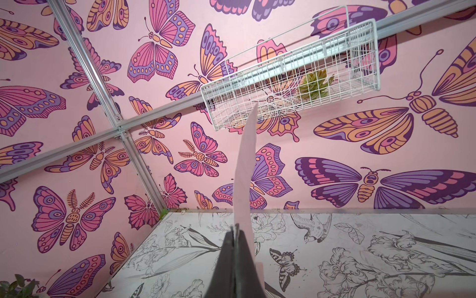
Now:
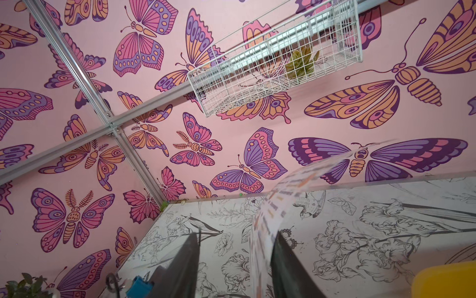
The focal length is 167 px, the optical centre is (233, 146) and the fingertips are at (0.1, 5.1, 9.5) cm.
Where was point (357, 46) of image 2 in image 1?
[375, 74]
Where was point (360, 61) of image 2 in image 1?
[377, 89]
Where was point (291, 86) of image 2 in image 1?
[304, 107]
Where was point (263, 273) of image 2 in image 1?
out of view
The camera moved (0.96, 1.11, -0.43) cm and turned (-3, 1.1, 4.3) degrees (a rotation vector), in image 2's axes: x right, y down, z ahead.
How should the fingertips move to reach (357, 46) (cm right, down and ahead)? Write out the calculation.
Match in image 1: (375, 74)
Lens distortion: small
With the camera's turn undone = (375, 74) rotated by (3, -1.1, -4.3) degrees = (367, 54)
Parallax in x = 367 - 357 = 10 px
Pixels from centre = 367 - 233 = 134 px
Depth = (focal length * move right - pixels from centre * move ahead) / parallax = (167 * 0.96 - 134 * (-0.43)) / 10 = (160.32 - (-57.62)) / 10 = 217.94 / 10 = 21.8 cm
Right of the camera ≈ 16.2 cm
Down from the camera ≈ -12.1 cm
From the fingertips = (right, down, depth) - fingertips = (16.2, -12.1, 21.8) - (0.1, 5.1, 9.5) = (16.1, -17.2, 12.3) cm
Is that point where the fingertips would close? no
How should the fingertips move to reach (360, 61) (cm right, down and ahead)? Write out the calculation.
Match in image 1: (377, 89)
Lens distortion: small
With the camera's turn undone = (377, 89) rotated by (3, -1.1, -4.3) degrees = (369, 69)
Parallax in x = 369 - 360 = 9 px, too small to triangulate
Depth by eye ≈ 22.6 cm
Right of the camera ≈ 17.2 cm
Down from the camera ≈ -10.7 cm
From the fingertips = (right, down, depth) - fingertips = (17.2, -10.7, 22.6) - (0.1, 5.1, 9.5) = (17.1, -15.8, 13.1) cm
Is that point where the fingertips would close? no
